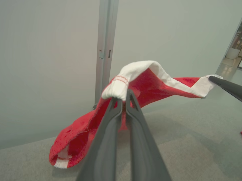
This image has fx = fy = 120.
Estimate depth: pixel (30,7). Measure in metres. Roughly 0.280 metres
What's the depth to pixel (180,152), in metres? Roughly 0.261 metres
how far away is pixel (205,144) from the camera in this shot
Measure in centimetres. Roughly 29.7 centimetres
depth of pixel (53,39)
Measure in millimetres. Roughly 333 millimetres
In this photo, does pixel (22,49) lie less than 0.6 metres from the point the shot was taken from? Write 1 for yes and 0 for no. 1
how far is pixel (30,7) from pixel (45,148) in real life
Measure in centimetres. Roughly 32.7 centimetres
